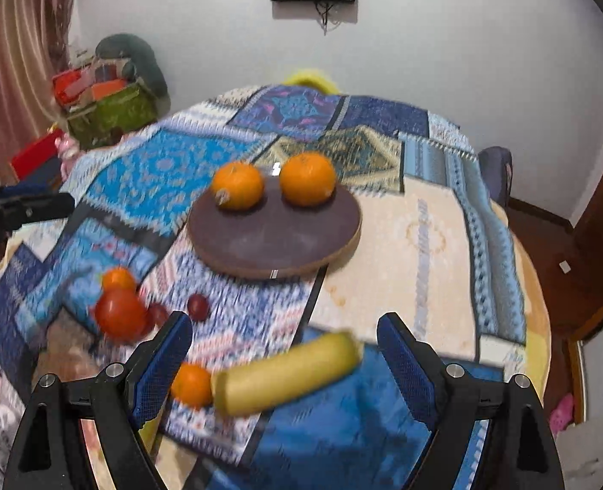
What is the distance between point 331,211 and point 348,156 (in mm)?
159

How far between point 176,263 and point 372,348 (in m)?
0.21

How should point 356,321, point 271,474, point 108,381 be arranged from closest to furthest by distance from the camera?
point 108,381
point 271,474
point 356,321

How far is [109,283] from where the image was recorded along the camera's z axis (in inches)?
7.96

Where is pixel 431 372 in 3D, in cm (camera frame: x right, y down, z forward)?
(4.1, 4.0, 6.9)

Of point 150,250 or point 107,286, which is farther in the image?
point 150,250

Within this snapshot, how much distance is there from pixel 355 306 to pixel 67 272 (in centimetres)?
32.9

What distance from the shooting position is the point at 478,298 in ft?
0.78

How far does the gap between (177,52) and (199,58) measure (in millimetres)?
159

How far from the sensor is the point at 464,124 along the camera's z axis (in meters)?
1.12

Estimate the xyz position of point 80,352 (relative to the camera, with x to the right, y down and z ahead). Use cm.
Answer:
(-19.2, 9.5, 15.7)

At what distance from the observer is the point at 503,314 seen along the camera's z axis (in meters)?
0.22

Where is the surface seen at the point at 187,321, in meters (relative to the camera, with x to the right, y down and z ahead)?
(-0.048, 0.032, 0.101)

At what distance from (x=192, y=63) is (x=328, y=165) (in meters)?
1.44

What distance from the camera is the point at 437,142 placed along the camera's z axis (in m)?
0.46

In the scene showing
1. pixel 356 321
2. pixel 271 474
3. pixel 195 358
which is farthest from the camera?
pixel 356 321

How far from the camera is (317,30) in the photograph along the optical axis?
967mm

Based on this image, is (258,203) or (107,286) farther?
(258,203)

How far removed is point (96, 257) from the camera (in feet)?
0.81

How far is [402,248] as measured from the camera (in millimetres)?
280

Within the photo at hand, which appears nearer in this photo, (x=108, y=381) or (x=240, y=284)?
(x=108, y=381)

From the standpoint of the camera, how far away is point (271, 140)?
458mm

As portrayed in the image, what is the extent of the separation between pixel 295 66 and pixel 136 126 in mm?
993
